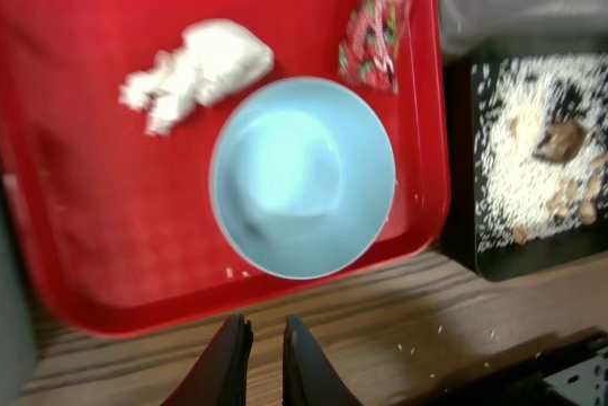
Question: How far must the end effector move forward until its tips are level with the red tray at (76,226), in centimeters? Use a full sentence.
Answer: The fingertips would draw level with the red tray at (76,226) after a forward move of 12.4cm.

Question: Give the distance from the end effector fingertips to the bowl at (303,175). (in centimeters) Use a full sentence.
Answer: The bowl at (303,175) sits 17.9cm from the gripper's fingertips.

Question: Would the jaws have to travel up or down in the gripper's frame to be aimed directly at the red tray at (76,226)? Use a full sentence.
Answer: In gripper coordinates, pointing straight at the red tray at (76,226) requires the gripper to move down.

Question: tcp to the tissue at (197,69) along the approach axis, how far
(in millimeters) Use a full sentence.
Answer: The tissue at (197,69) lies ahead of the gripper tips, along the gripper axis, by 148mm.

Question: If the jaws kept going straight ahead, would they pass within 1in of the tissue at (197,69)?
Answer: no

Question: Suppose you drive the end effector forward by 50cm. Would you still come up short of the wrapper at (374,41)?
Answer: no

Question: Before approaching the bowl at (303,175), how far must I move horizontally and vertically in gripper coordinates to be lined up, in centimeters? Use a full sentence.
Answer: The sideways and vertical offset from the gripper's axis to the bowl at (303,175) is 2.6cm right and 2.5cm down.

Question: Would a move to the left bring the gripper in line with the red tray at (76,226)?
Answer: yes

